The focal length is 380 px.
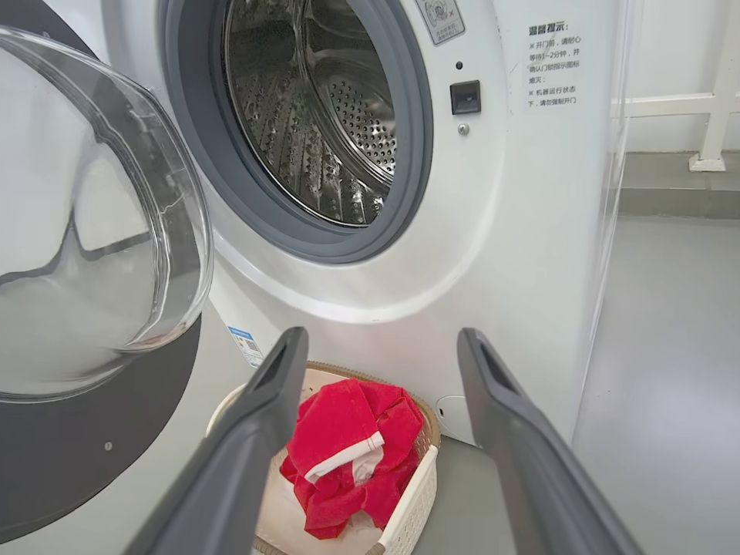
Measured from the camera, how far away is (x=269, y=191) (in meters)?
0.54

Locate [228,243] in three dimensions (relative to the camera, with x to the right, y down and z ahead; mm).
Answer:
(-213, -51, 569)

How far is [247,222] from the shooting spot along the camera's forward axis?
1.700ft

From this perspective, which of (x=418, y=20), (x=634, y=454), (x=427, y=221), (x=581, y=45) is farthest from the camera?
(x=634, y=454)

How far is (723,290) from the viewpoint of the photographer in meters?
0.70

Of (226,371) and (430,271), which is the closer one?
(430,271)

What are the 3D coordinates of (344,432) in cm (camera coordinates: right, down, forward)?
(-3.0, 18.0, 43.9)

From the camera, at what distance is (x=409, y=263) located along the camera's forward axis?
418mm

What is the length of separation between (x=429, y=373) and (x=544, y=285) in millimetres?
201

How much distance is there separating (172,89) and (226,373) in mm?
584

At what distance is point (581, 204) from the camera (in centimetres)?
27.0

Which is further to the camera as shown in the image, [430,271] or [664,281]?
[664,281]

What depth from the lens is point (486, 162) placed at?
30.6cm

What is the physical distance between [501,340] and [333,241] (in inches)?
9.35

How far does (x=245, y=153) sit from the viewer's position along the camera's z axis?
20.80 inches

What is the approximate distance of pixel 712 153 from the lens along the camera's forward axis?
35.62 inches

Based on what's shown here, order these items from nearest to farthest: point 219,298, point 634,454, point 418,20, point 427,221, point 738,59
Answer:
1. point 418,20
2. point 427,221
3. point 634,454
4. point 219,298
5. point 738,59

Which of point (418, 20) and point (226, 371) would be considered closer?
point (418, 20)

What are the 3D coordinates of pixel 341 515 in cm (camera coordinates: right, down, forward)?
(-3.3, 27.0, 42.5)

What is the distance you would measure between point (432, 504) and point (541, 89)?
458 mm

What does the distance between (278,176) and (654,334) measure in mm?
693

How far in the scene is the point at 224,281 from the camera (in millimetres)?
618

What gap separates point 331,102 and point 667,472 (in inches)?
30.24
